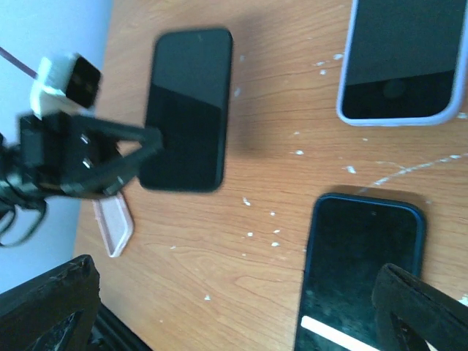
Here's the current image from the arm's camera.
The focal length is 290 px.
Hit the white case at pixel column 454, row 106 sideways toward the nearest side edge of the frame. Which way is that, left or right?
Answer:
Right.
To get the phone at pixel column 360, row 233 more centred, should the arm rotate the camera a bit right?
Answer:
Yes.
